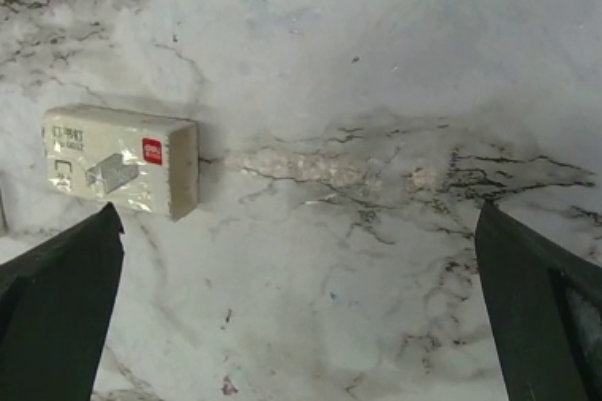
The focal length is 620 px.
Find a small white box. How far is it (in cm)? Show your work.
Pixel: (133, 160)
Edges: (44, 149), (196, 172)
Apparent span = sqrt((196 - 44)^2 + (172 - 149)^2) = 154 px
Real span ≈ 5.6 cm
Distance from the camera = focal length * real span / apparent span = 620 * 5.6 / 154 = 22.5 cm
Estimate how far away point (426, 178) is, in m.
0.187
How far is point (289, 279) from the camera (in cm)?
21.5
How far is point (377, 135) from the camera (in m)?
0.189
